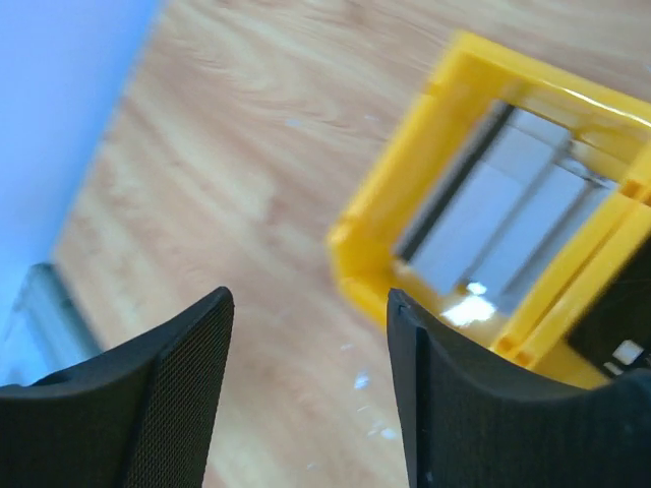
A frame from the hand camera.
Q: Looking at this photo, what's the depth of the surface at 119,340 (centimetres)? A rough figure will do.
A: The scene depth at the surface at 119,340 is 52 cm.
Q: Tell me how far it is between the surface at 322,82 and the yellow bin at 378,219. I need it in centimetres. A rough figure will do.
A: Straight-line distance, the surface at 322,82 to the yellow bin at 378,219: 16 cm.
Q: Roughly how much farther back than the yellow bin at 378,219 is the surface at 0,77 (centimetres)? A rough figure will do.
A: The extra depth of the surface at 0,77 over the yellow bin at 378,219 is 22 cm.
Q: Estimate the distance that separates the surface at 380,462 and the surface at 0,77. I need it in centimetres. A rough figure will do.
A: The vector from the surface at 380,462 to the surface at 0,77 has a length of 57 cm.
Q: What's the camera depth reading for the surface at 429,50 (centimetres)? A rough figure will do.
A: Judging by eye, the surface at 429,50 is 32 cm from the camera.
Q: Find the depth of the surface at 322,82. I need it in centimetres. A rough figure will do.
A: The distance from the camera to the surface at 322,82 is 38 cm.
